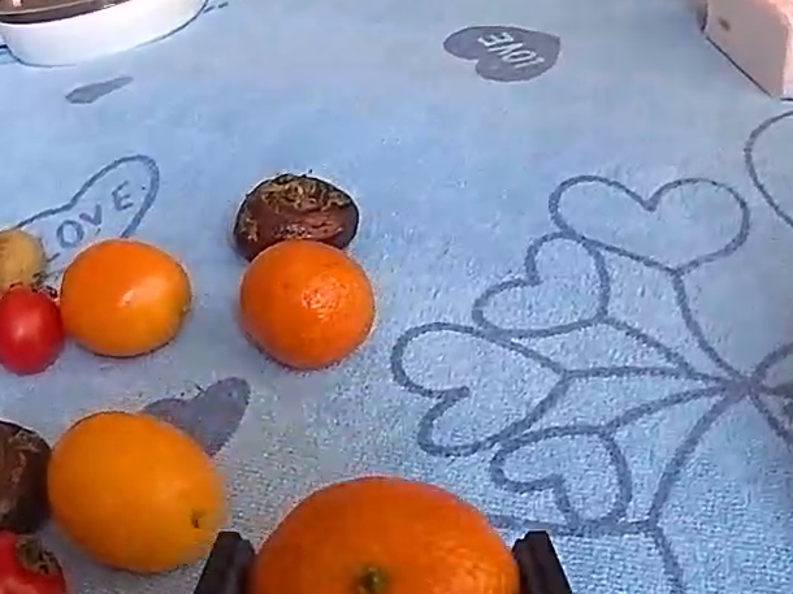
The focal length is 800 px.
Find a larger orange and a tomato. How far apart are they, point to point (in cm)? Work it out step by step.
Larger orange: at (121, 293), depth ≈ 22.9 cm
Tomato: at (5, 580), depth ≈ 16.0 cm
Offset across the image ≈ 6.9 cm
Depth offset = 22.9 − 16.0 = 6.9 cm
Distance = √(offset across the image² + depth offset²) = √(6.9² + 6.9²) = 9.8 cm
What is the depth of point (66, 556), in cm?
18.9
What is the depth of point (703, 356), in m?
0.227
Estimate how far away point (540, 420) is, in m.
0.215
